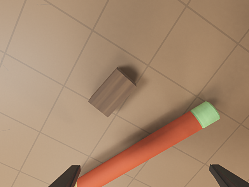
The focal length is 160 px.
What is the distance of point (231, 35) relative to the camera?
11.0cm

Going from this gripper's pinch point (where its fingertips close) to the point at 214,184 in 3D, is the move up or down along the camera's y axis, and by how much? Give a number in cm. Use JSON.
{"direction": "down", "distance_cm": 3.7}

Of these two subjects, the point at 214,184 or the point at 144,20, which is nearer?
the point at 144,20

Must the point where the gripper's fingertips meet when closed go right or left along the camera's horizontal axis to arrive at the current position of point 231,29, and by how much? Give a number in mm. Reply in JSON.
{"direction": "right", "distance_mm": 61}

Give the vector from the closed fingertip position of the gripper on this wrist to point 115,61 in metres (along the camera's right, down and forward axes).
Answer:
(-0.019, -0.070, 0.014)

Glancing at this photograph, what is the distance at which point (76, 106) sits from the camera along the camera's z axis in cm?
12.4

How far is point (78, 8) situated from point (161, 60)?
0.067 metres

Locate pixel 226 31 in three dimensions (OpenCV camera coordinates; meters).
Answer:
(0.070, -0.043, 0.109)

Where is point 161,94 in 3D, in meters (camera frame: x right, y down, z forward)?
(0.028, 0.001, 0.122)

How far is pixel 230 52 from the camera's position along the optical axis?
0.372 ft

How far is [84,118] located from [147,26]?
0.084m

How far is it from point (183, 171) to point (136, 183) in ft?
0.145

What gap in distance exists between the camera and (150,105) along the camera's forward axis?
0.124 m

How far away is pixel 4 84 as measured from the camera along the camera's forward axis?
11.9 centimetres

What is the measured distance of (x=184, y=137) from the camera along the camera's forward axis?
0.115 metres

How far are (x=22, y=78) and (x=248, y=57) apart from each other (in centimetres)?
16.5

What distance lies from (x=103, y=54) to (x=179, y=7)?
60 mm

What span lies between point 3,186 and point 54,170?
0.171ft

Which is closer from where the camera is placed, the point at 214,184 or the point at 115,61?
the point at 115,61

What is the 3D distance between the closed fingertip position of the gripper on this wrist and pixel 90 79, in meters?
0.071

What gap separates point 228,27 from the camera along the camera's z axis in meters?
0.109

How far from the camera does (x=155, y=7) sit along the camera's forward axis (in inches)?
4.13

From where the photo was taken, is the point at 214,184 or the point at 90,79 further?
the point at 214,184

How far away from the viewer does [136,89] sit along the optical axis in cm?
12.1

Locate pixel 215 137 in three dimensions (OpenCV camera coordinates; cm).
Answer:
(7.7, 3.7, 13.3)
